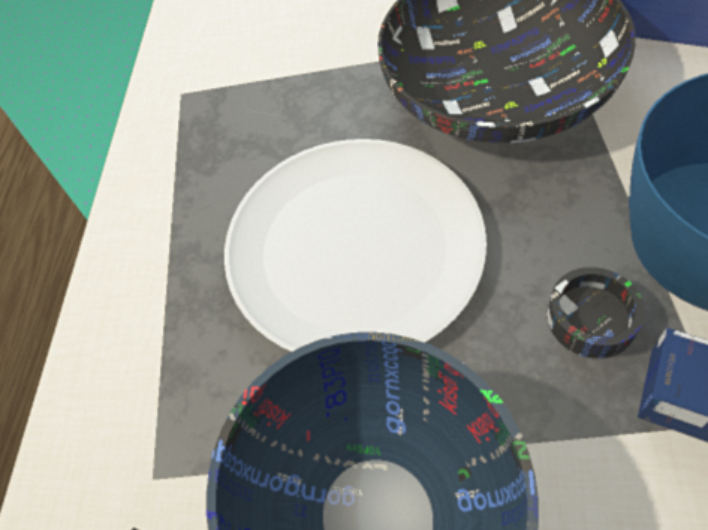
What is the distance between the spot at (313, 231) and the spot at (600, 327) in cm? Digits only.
19.3
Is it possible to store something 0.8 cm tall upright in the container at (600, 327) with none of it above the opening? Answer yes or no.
Yes.
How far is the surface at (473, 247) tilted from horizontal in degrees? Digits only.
30
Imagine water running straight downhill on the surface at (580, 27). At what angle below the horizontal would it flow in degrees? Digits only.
41
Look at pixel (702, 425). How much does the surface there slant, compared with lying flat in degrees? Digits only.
90
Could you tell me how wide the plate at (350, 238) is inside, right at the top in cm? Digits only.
17.0
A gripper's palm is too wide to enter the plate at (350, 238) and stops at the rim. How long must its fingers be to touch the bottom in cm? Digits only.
1.1
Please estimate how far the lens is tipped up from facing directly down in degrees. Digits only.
31
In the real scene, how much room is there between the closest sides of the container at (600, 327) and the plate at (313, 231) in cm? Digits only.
4.2
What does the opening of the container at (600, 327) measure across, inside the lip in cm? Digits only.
4.1
